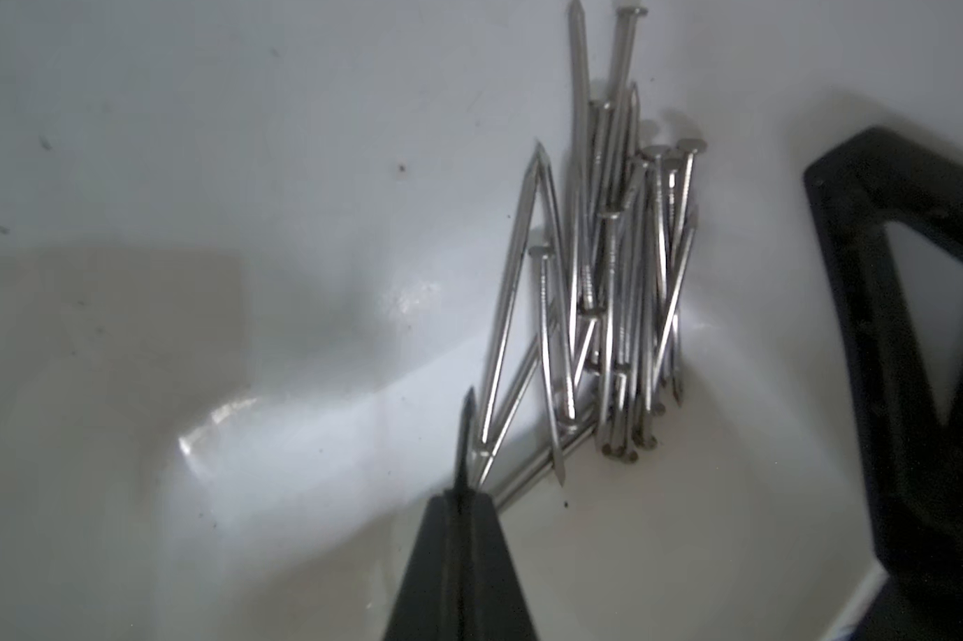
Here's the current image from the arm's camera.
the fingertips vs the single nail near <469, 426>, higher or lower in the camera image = lower
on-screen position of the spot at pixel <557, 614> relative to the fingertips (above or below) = below
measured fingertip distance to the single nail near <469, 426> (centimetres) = 4
